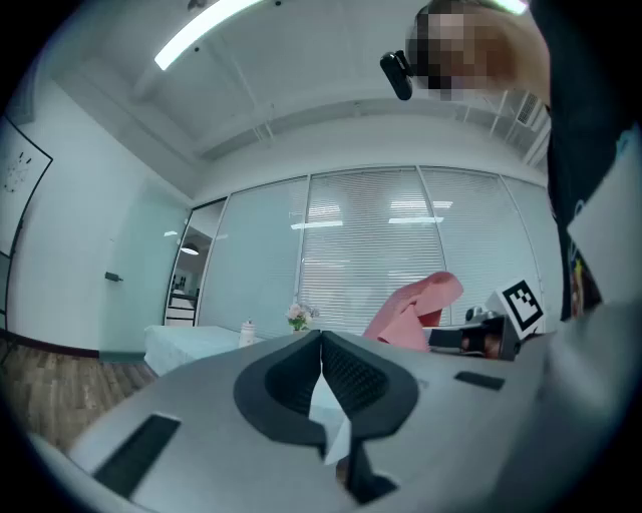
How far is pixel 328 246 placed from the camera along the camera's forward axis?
116.2cm

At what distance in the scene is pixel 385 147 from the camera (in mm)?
1340

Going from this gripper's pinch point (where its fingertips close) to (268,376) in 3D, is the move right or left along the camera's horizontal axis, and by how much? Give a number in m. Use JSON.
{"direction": "left", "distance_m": 0.032}

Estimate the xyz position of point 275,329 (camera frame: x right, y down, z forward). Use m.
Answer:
(-0.353, 0.562, 1.076)

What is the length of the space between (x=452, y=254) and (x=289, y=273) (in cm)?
124.7

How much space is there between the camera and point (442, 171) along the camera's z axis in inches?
43.32

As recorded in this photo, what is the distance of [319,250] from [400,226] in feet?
2.143

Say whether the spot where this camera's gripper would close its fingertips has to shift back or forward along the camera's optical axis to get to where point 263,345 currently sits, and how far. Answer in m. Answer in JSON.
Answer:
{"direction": "back", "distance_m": 0.027}

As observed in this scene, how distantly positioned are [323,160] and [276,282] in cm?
133.6

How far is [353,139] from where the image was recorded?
148.6 cm

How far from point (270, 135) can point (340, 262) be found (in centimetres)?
208.0

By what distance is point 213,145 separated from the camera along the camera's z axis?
1873mm

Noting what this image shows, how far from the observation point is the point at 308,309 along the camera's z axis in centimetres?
88.7

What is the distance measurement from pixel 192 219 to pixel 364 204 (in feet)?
8.392

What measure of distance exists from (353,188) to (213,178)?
7.542 ft

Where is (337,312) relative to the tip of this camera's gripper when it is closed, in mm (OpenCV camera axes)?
(104, 329, 888)

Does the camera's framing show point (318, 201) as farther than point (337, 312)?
Yes

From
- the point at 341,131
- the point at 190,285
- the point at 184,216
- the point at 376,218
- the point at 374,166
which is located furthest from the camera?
the point at 190,285

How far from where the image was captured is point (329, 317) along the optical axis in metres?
1.000

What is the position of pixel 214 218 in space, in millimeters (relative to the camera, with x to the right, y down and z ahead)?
(-1710, -604, 2091)

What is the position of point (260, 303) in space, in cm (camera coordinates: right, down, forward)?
(-50.2, 38.6, 117.1)

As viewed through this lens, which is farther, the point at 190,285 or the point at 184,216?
the point at 190,285

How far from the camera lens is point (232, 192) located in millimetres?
1711

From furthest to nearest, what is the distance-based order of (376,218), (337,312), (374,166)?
(374,166) → (376,218) → (337,312)

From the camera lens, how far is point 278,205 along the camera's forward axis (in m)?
1.436

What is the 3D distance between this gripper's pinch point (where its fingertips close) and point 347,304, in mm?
945

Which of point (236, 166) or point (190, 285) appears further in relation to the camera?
point (190, 285)
